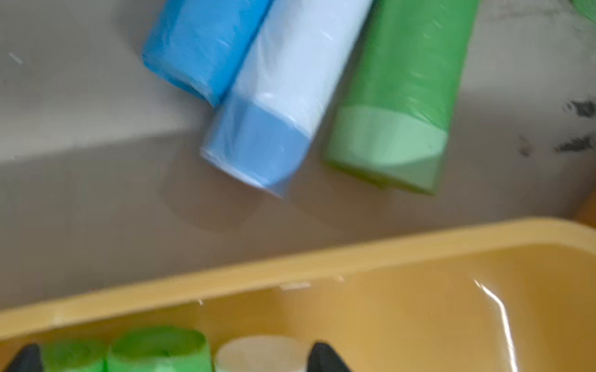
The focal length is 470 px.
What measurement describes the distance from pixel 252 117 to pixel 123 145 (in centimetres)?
7.3

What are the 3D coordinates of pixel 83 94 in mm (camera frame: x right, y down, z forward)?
(-108, -42, 217)

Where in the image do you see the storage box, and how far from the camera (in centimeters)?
(583, 345), 25.4 centimeters

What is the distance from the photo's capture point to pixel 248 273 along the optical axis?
0.17 meters

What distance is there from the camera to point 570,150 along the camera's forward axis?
11.23 inches

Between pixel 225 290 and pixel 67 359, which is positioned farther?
pixel 67 359

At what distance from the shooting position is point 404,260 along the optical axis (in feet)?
0.61

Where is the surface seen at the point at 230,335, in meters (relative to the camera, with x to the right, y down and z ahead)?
(-0.035, 0.066, 0.240)

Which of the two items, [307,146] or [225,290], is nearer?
[225,290]

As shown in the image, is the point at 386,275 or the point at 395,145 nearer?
the point at 395,145

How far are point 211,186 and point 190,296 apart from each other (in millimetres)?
81

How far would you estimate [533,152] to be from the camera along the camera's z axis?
28.0cm

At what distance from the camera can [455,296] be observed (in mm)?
270

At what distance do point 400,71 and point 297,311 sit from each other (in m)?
0.12

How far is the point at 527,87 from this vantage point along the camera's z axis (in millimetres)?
277

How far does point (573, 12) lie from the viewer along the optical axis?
0.927 feet

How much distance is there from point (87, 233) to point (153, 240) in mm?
33

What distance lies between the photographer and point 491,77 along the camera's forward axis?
0.892 ft
